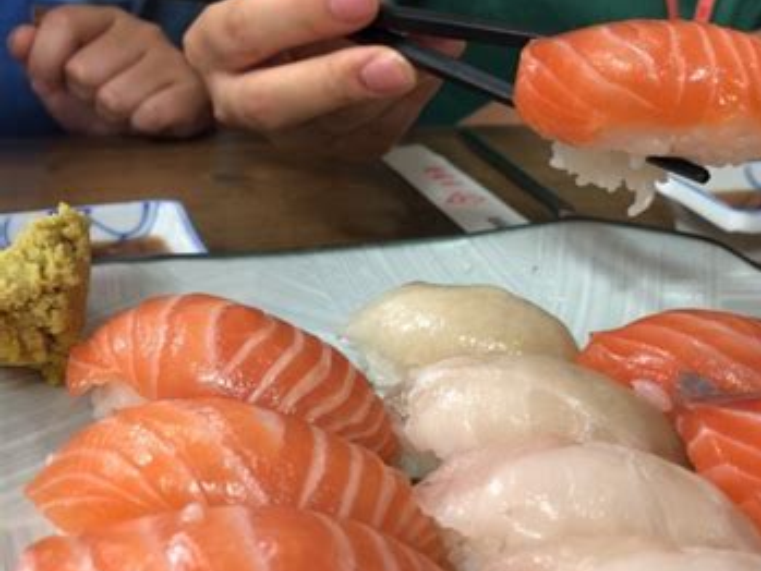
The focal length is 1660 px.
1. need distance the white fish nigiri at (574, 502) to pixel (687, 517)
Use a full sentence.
The direct distance between the white fish nigiri at (574, 502) and pixel (687, 517) works out to 24 mm.
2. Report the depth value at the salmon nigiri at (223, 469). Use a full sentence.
From where the picture was taken, the salmon nigiri at (223, 469) is about 336 mm away.
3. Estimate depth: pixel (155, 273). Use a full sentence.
Looking through the camera, pixel (155, 273) is about 436 mm away.
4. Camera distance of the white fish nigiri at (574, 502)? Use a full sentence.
In this image, the depth of the white fish nigiri at (574, 502) is roughly 344 mm.
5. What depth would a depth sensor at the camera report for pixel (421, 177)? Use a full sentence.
The z-distance from the camera to pixel (421, 177) is 572 mm.
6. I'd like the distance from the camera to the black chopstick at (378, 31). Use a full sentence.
Along the camera's viewing axis, the black chopstick at (378, 31) is 491 mm out.
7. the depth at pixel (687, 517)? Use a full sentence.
In camera coordinates, pixel (687, 517) has a depth of 345 mm.
